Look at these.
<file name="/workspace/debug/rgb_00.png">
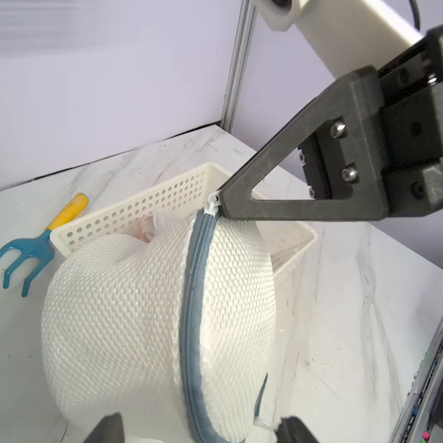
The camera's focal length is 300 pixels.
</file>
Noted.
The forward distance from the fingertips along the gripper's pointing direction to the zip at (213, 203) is 9.3 cm.
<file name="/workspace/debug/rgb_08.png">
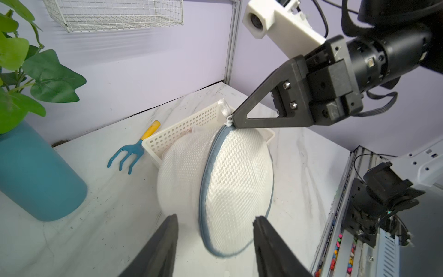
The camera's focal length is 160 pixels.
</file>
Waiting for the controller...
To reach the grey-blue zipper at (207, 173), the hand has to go left.
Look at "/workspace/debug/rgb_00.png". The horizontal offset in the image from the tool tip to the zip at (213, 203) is 0.4 cm to the right.
